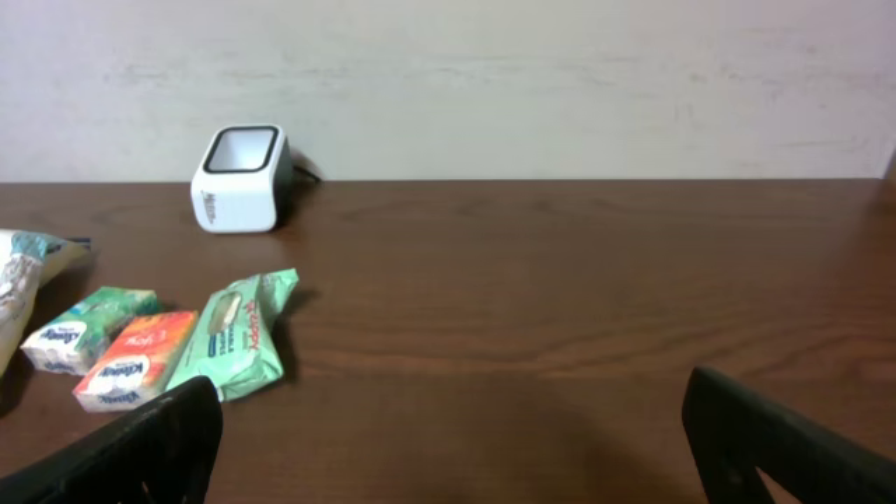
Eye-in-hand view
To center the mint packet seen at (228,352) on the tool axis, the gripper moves 14cm to the left and 11cm down.
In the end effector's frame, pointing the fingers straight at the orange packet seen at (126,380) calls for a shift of 20cm to the left and 12cm down.
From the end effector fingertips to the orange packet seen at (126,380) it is 28cm.
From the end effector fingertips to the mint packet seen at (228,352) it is 24cm.
